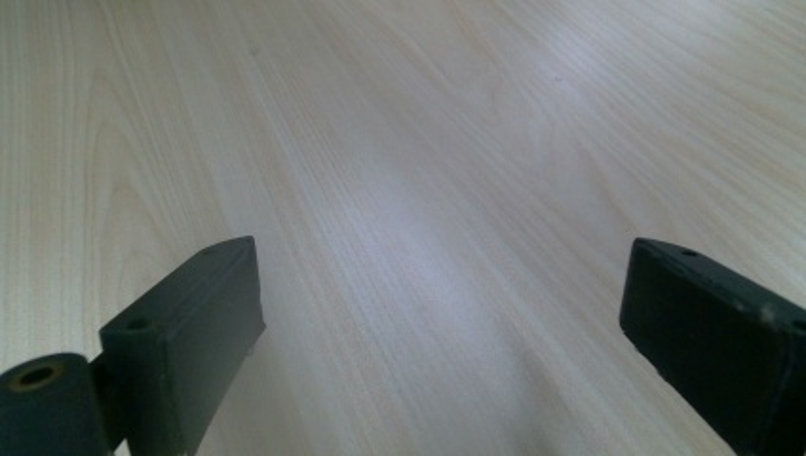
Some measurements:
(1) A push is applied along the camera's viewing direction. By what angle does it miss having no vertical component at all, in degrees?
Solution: 59
